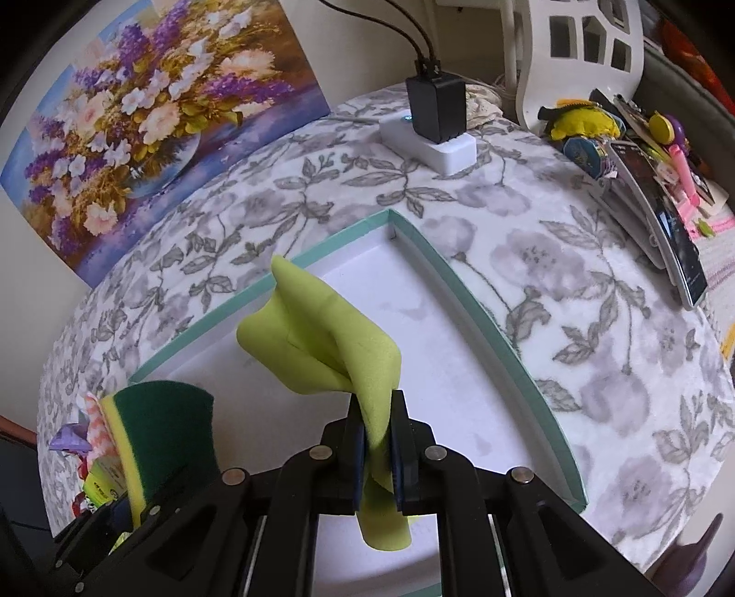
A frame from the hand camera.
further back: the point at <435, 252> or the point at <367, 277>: point at <367, 277>
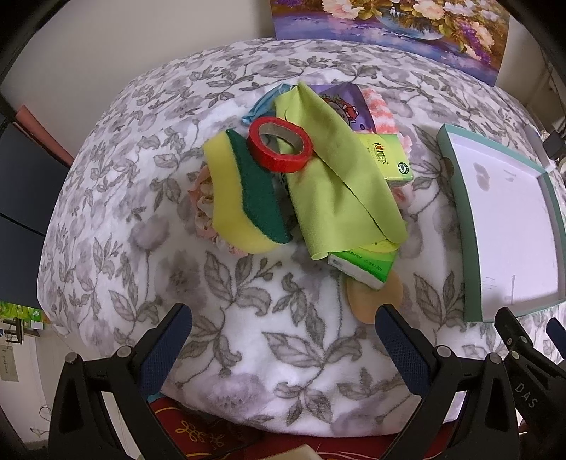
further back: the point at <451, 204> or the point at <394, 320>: point at <451, 204>
